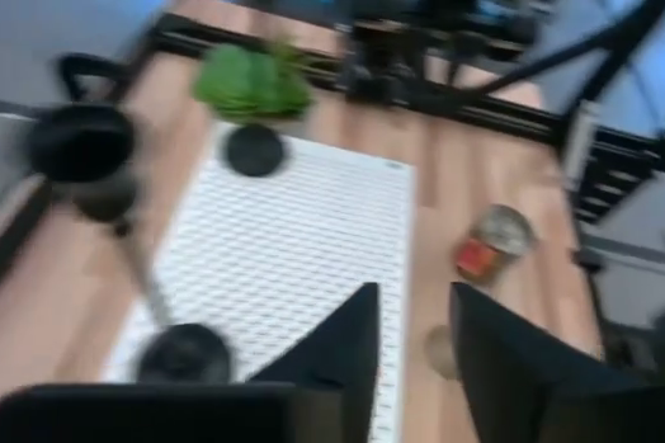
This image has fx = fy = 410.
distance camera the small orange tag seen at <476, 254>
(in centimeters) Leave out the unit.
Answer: 54.6
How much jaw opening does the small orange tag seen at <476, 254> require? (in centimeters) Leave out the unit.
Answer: 4.9
